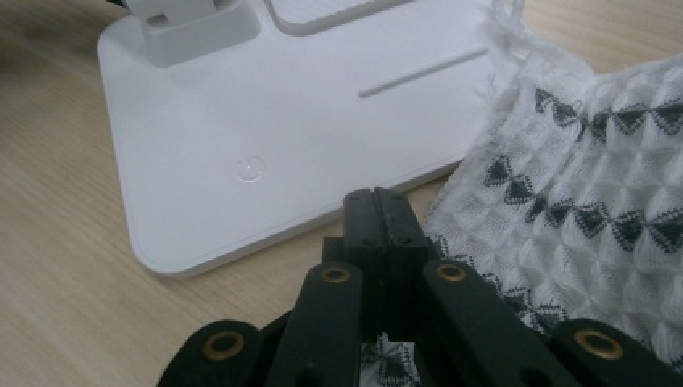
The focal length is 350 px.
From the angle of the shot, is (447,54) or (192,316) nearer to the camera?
(192,316)

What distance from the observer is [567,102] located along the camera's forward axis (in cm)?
13.1

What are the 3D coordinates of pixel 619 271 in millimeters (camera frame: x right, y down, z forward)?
(70, 20, 87)

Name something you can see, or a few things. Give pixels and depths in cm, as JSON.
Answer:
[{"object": "white waffle cloth", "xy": [582, 200], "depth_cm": 9.6}]

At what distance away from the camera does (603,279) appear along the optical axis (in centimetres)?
8.8

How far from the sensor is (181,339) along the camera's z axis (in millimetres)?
111

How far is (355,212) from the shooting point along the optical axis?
0.280ft

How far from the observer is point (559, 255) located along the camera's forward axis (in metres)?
0.091

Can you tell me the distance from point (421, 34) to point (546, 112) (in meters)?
0.058

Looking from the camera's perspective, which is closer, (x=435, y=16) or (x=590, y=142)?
(x=590, y=142)

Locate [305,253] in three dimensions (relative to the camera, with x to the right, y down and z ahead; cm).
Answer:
(-1.2, 2.1, 12.1)

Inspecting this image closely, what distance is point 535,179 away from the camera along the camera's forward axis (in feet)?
0.330

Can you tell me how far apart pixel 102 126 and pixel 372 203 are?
128mm

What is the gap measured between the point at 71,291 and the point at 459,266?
0.128 metres

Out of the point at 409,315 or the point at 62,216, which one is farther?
the point at 62,216

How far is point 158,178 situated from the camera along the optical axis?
0.418 feet

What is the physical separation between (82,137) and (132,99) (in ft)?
0.099

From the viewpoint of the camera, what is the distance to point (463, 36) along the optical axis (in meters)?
0.144
